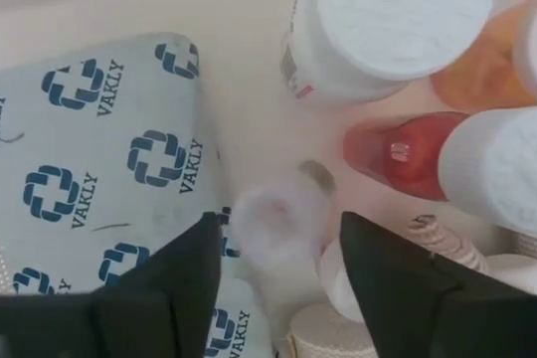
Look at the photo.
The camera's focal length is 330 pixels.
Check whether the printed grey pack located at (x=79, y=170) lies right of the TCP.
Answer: no
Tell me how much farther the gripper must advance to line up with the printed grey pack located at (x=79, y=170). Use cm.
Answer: Close to 3.6 cm.
